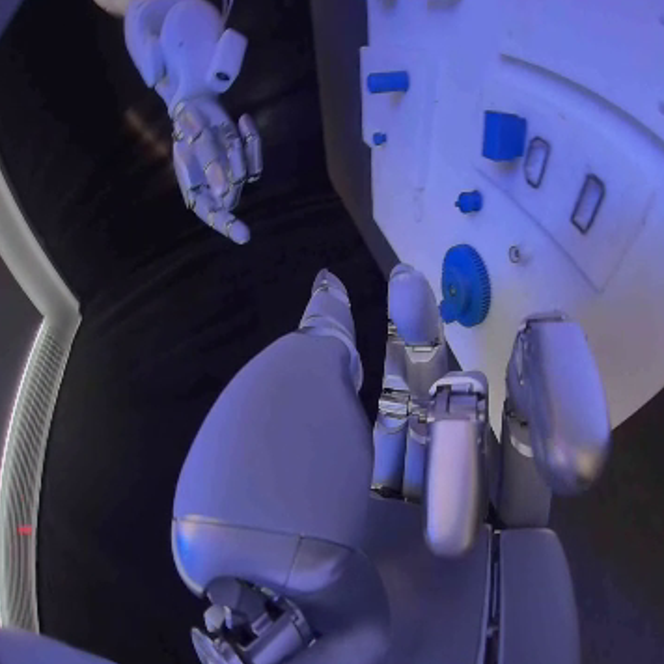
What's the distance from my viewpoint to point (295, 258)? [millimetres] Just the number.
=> 1011
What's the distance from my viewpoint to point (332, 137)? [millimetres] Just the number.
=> 554
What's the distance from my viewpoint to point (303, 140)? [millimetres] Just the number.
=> 1081
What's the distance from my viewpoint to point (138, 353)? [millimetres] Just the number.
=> 872
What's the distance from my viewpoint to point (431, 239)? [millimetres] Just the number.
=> 277
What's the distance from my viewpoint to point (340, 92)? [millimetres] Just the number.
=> 417
